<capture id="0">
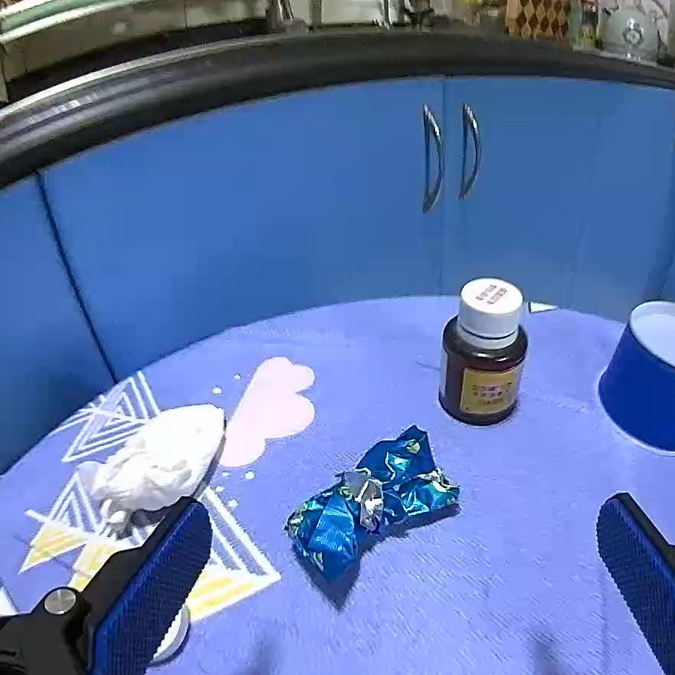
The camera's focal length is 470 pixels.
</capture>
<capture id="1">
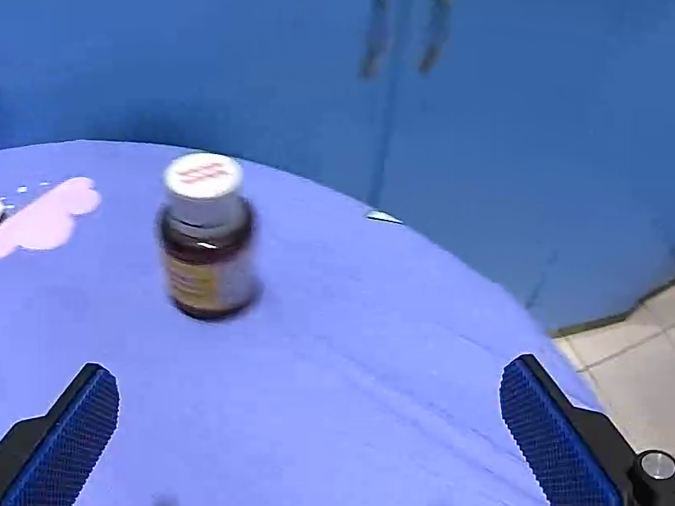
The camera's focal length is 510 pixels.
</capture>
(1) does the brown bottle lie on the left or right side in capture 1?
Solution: left
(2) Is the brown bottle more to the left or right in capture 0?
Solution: right
